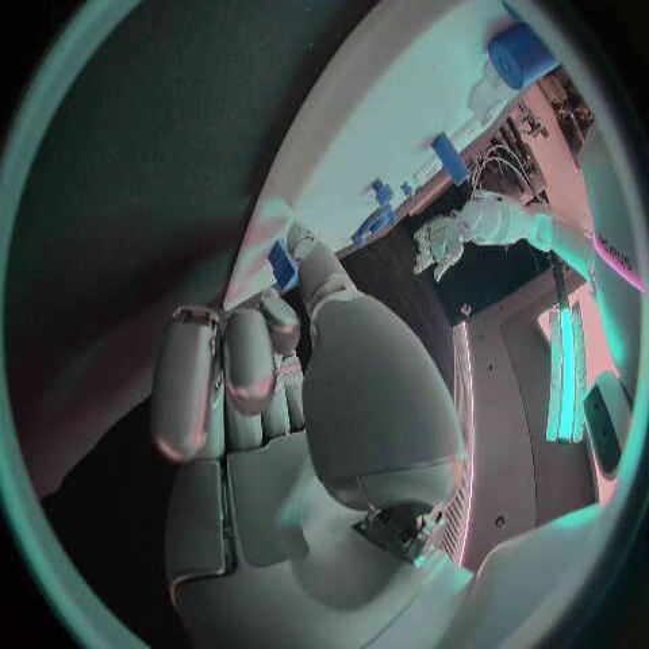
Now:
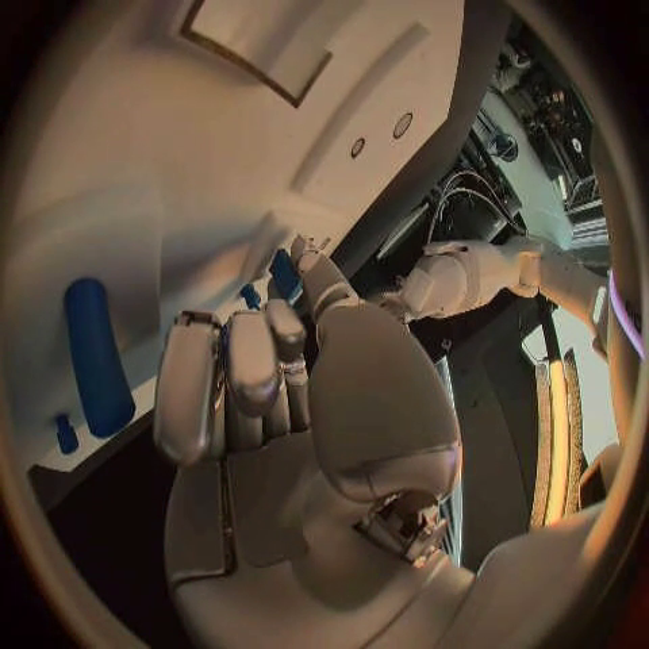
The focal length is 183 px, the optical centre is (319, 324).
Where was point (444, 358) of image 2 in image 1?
[462, 324]
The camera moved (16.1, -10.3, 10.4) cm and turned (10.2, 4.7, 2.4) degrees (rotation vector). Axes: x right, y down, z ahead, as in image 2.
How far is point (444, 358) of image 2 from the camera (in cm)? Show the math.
In image 1: (462, 324)
Lens distortion: too large to triangulate
Depth by eye ≈ 252.9 cm
